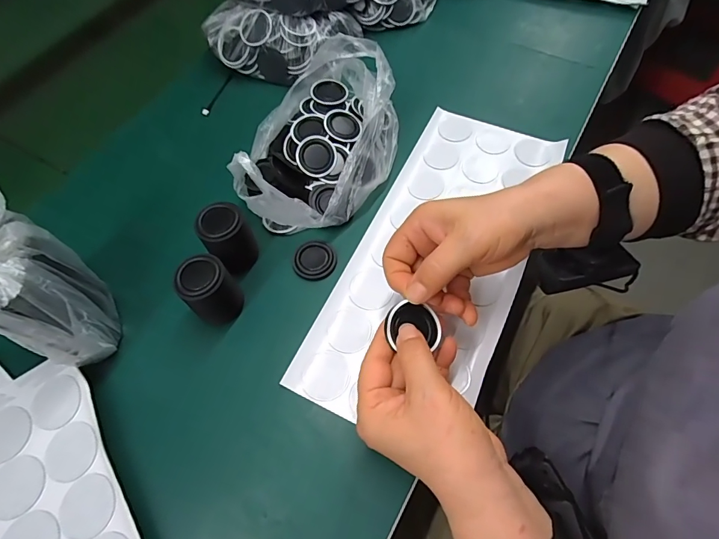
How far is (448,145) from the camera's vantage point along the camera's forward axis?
16.74 inches

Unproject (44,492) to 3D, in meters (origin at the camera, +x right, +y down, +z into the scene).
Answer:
(-0.220, 0.156, 0.287)

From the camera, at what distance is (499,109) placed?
18.67 inches

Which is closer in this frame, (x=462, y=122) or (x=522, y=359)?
(x=462, y=122)

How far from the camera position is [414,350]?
10.15 inches

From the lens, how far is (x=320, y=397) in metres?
0.32

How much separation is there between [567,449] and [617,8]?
1.711 feet

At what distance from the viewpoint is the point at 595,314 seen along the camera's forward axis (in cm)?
46.5

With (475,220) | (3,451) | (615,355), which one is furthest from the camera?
(615,355)

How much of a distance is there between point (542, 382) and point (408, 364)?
0.21 m

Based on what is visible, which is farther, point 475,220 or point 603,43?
point 603,43

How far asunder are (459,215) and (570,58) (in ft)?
1.13

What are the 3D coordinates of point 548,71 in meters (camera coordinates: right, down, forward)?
(0.218, -0.228, 0.474)

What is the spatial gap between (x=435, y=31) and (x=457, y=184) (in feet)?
0.78

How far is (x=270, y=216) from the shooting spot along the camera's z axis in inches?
13.98

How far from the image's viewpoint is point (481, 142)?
424mm

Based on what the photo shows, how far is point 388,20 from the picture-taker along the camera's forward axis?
1.666 ft

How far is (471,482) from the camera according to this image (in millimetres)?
217

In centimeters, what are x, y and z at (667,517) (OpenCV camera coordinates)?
(15.6, 12.6, 20.9)

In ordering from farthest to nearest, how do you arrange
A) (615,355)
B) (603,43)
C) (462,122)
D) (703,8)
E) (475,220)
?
(703,8) > (603,43) > (462,122) > (615,355) > (475,220)

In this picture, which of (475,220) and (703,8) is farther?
(703,8)

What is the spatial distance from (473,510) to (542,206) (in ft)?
0.61

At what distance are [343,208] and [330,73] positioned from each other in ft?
0.54
